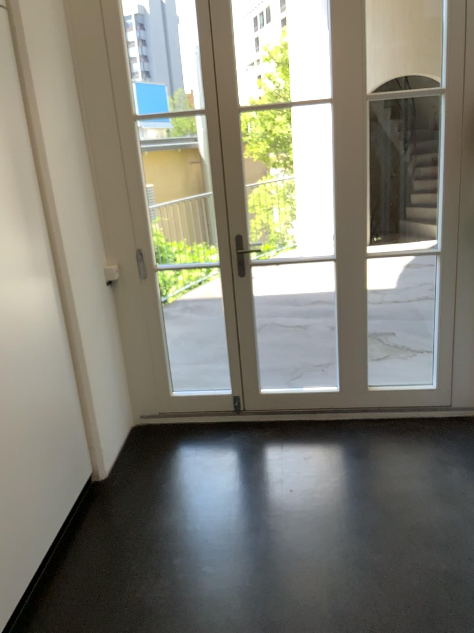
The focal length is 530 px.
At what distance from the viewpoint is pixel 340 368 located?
2.97m

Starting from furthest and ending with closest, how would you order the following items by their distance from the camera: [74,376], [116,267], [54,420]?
[116,267]
[74,376]
[54,420]

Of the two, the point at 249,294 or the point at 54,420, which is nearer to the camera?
the point at 54,420

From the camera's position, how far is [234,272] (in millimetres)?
2900

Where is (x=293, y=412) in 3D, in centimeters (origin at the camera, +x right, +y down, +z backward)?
(34, 61, -311)

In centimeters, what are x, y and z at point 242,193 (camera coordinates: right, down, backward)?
(3, -61, -277)

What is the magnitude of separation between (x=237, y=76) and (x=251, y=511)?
6.78ft

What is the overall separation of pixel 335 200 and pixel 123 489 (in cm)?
179

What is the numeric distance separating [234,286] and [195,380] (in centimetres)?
65

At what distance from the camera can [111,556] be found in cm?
216

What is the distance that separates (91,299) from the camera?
2.63 meters

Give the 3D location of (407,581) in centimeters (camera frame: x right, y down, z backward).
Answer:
(63, 99, -194)

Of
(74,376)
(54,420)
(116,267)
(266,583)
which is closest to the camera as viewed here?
(266,583)

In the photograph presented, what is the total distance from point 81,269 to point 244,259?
0.86 meters

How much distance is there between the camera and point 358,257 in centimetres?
281

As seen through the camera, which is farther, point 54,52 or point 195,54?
point 195,54

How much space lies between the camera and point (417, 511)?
228 centimetres

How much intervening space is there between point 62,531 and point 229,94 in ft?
7.12

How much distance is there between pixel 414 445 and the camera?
2783 millimetres

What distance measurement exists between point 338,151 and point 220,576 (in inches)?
78.7

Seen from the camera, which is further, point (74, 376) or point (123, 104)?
point (123, 104)

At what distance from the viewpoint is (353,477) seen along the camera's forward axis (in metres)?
2.55

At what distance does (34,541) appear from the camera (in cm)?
204
